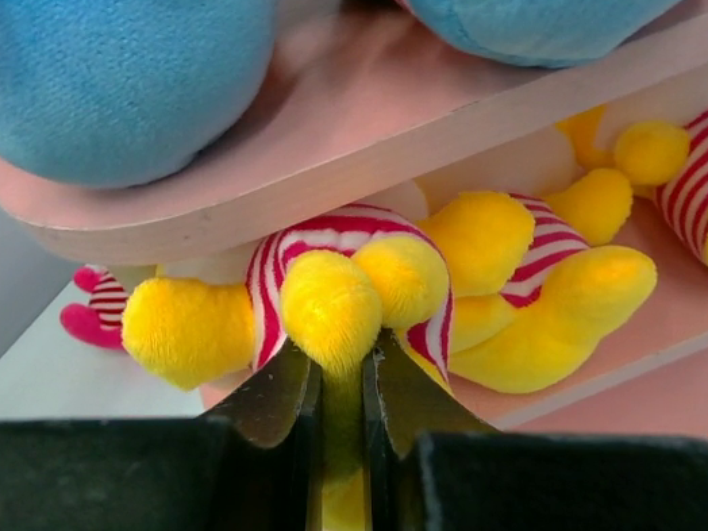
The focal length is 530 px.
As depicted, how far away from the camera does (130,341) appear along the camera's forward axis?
145 millimetres

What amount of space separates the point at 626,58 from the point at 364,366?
0.347ft

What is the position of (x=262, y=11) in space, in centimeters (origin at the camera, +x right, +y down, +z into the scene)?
(-2.2, -6.2, 12.6)

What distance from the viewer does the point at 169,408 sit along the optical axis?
0.542 metres

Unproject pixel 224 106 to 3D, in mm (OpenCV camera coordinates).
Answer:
(-32, -40, 131)

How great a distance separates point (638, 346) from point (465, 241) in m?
0.133

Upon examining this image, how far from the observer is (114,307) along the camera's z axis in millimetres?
584

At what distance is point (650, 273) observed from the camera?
197mm

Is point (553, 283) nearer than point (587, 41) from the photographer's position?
No

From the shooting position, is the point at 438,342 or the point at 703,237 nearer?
the point at 438,342

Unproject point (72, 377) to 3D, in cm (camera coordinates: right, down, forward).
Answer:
(-32.2, 12.8, 60.9)

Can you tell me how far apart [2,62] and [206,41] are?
0.042m

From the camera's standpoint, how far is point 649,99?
0.251 metres

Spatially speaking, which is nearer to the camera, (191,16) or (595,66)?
(191,16)

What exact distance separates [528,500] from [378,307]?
83 mm

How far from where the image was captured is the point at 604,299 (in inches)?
7.80

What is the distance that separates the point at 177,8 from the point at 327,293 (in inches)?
2.72

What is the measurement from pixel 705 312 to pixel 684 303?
0.010 meters

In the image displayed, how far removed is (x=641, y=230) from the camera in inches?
11.53

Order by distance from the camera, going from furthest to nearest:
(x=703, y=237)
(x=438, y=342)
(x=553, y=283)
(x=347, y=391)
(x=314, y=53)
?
(x=703, y=237) > (x=553, y=283) > (x=314, y=53) > (x=438, y=342) > (x=347, y=391)

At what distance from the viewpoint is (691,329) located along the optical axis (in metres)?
0.250

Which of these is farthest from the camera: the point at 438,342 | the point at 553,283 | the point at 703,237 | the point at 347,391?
the point at 703,237

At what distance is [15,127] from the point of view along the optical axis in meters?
0.117
